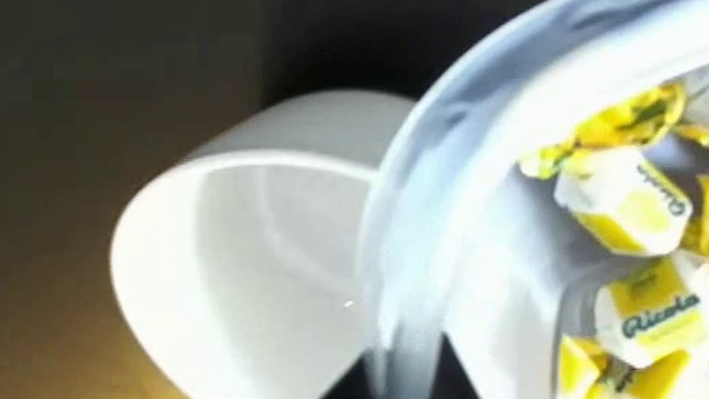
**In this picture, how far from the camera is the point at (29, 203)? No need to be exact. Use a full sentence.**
The estimated depth of the point at (29, 203) from the camera is 49 cm.

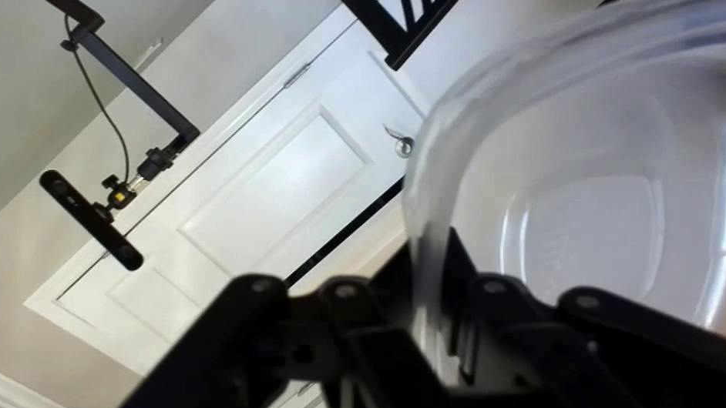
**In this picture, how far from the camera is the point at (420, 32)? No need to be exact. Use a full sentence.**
The estimated depth of the point at (420, 32) from the camera is 98 cm.

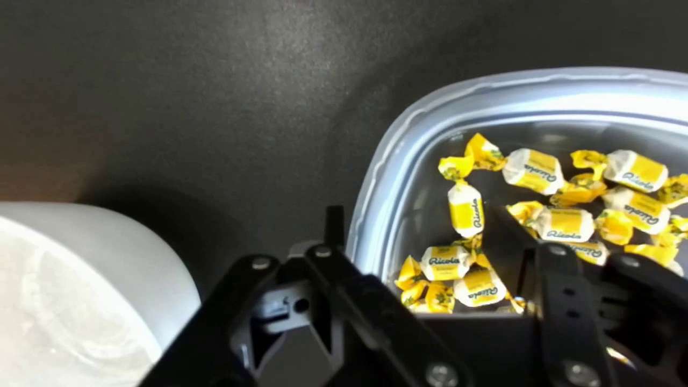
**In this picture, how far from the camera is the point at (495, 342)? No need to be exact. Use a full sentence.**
The estimated depth of the point at (495, 342) from the camera is 9 cm.

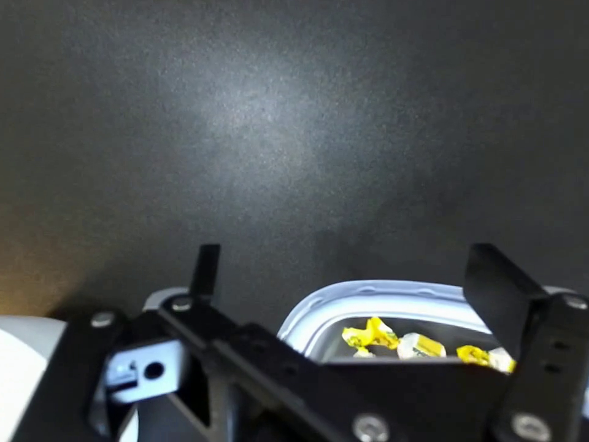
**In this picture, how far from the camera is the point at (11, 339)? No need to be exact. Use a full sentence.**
The estimated depth of the point at (11, 339) from the camera is 21 cm.

